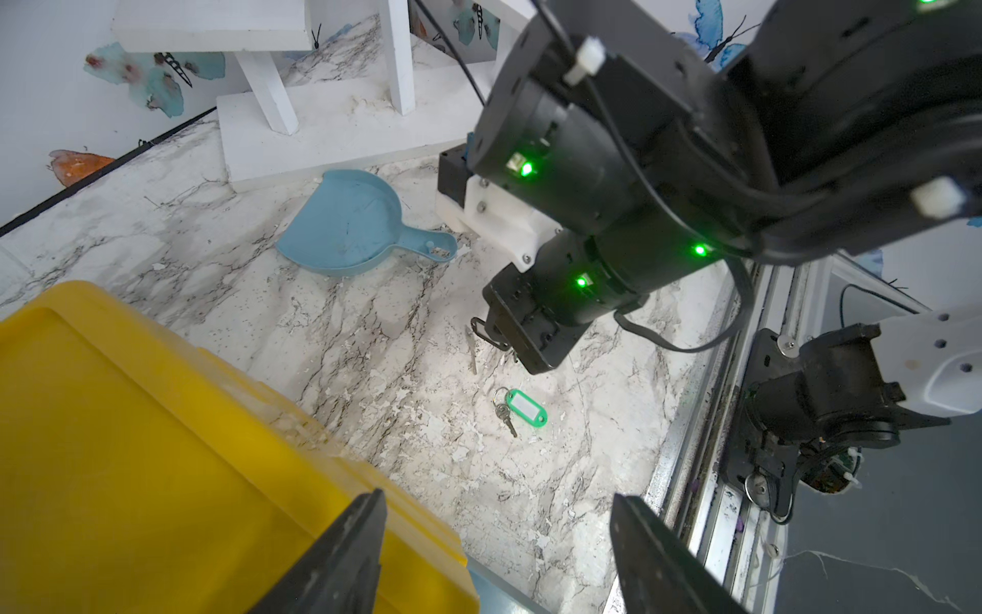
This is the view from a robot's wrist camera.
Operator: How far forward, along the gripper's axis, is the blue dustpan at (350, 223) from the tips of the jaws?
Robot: 0.359 meters
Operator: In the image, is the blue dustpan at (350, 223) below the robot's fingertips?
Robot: no
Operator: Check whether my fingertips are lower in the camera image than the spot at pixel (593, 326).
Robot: yes
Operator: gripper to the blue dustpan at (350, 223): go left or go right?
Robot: left
